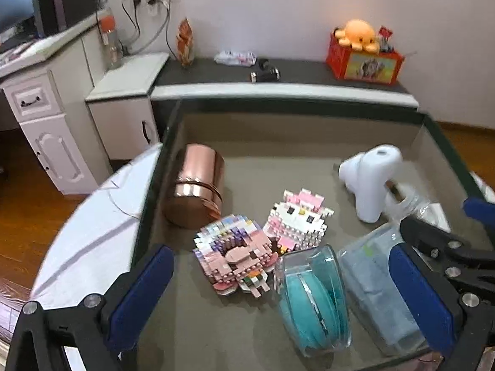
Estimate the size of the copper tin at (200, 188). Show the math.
True size ≈ 6.6 cm
Edges: (186, 227), (215, 151)
Size in the image = sqrt((215 - 186)^2 + (227 - 151)^2) = 81 px
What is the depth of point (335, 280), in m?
0.13
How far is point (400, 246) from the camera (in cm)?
10.1
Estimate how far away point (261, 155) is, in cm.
26.8
